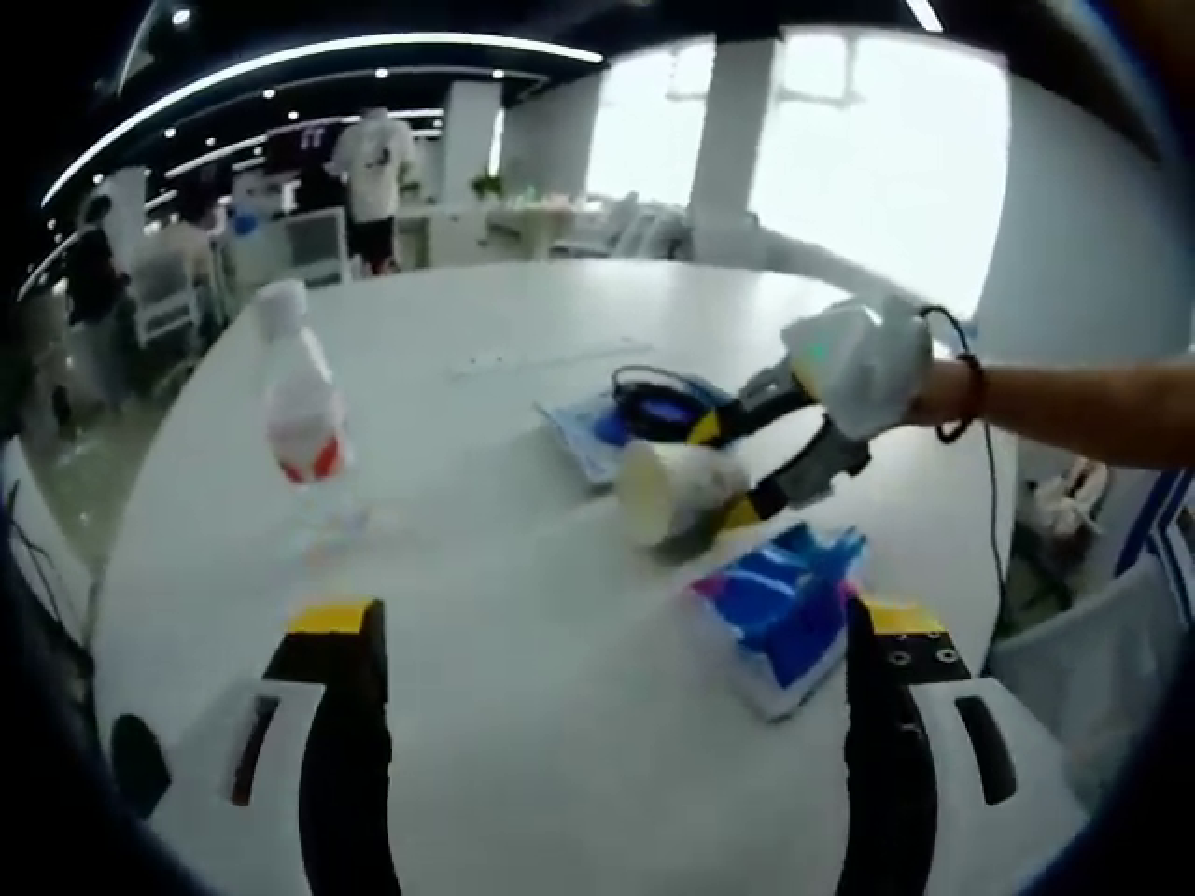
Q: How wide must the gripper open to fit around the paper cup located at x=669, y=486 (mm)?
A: Approx. 80 mm.
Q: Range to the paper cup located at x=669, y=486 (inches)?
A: Approx. 9.4 in.
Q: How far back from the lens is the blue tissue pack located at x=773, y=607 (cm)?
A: Approx. 21.2 cm.
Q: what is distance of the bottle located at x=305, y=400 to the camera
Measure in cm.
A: Approx. 16.6 cm.
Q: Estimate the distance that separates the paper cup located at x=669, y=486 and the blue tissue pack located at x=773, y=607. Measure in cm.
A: Approx. 10.1 cm.
